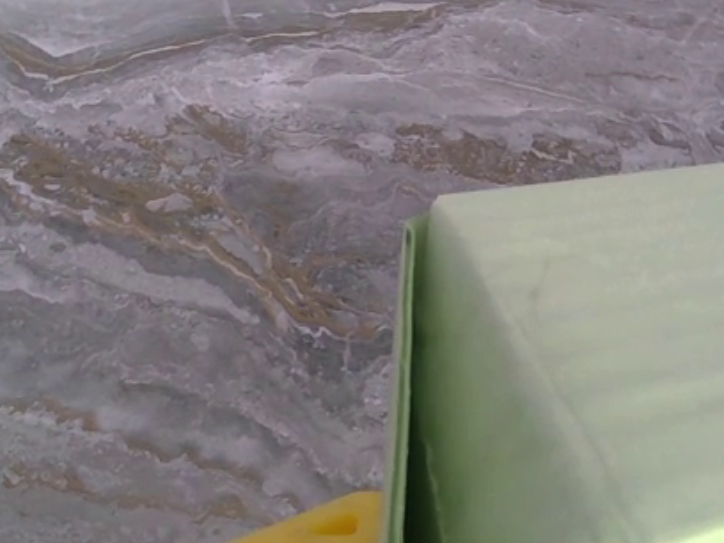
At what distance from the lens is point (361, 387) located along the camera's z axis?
0.25 meters

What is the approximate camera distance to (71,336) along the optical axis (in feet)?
0.77

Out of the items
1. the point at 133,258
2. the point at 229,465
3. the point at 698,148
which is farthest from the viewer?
the point at 698,148

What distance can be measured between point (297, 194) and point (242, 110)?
0.155 feet

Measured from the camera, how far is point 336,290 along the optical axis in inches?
10.54

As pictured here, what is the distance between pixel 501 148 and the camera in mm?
328

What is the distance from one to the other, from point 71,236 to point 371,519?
8.12 inches

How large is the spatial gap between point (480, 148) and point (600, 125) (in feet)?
0.25

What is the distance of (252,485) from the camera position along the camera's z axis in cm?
22.5

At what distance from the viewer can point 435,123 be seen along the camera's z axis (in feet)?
1.07

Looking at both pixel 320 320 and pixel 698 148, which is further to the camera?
pixel 698 148

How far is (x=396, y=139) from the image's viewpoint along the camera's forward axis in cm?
31.4

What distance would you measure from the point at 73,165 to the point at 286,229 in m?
0.08

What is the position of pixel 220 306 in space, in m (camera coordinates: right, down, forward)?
(-0.050, 0.012, 0.253)

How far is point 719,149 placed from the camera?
369 mm

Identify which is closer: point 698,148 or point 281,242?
point 281,242

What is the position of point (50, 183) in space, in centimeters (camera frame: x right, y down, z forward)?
(-11.4, -3.2, 26.1)

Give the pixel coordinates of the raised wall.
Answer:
[717, 338]
